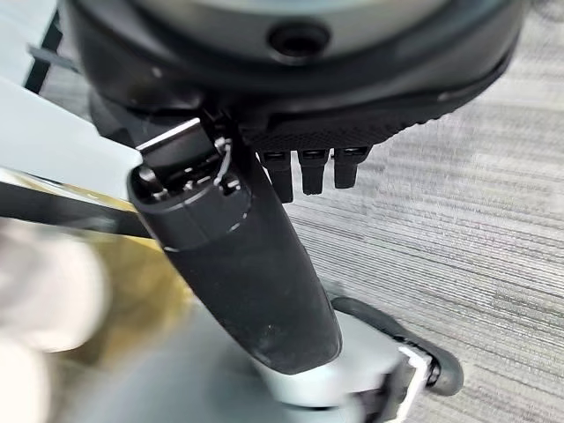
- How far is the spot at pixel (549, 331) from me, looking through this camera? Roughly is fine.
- As far as I can tell, the spot at pixel (549, 331) is 14 inches from the camera.
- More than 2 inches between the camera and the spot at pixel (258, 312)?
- Yep.
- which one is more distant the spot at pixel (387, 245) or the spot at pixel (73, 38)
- Measured from the camera, the farther of the spot at pixel (387, 245) and the spot at pixel (73, 38) is the spot at pixel (387, 245).
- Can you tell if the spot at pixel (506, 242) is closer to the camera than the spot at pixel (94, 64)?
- Nope.
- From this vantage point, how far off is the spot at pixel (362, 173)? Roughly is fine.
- From the viewpoint of this photo, the spot at pixel (362, 173) is 19 inches away.
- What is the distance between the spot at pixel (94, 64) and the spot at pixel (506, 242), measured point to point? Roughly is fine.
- Going straight from the spot at pixel (94, 64) to the spot at pixel (506, 242) covers 20 inches.
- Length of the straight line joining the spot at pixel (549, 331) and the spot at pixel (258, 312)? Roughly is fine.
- Going straight from the spot at pixel (549, 331) to the spot at pixel (258, 312) covers 20 inches.
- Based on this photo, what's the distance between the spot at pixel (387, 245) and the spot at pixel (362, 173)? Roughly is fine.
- From the spot at pixel (387, 245) to the spot at pixel (362, 173) it is 5 inches.
